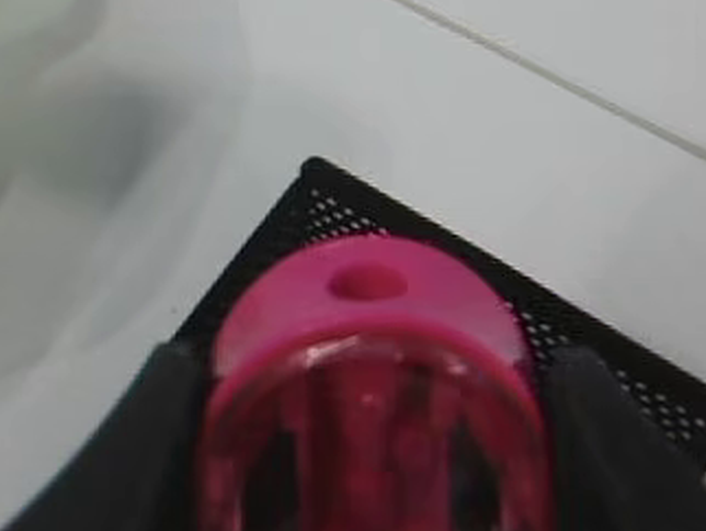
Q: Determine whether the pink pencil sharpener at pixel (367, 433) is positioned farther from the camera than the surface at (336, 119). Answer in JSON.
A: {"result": false}
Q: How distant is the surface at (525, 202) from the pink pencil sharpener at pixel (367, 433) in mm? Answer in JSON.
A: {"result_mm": 199}
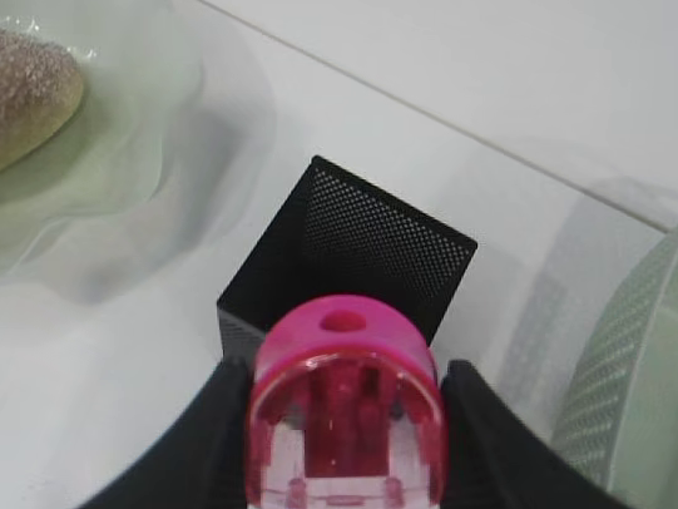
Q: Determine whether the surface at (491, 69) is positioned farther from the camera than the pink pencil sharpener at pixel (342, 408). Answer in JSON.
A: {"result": true}
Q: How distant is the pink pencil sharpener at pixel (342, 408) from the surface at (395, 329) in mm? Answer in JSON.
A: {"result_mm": 18}
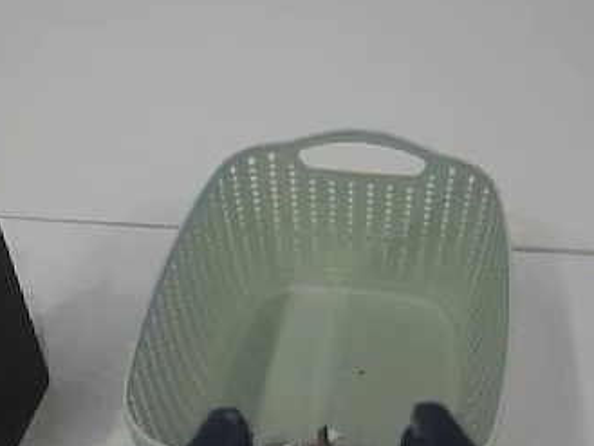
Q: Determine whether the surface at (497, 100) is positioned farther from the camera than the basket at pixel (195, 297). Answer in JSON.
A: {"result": true}
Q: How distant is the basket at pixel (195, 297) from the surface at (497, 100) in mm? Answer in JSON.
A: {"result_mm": 337}
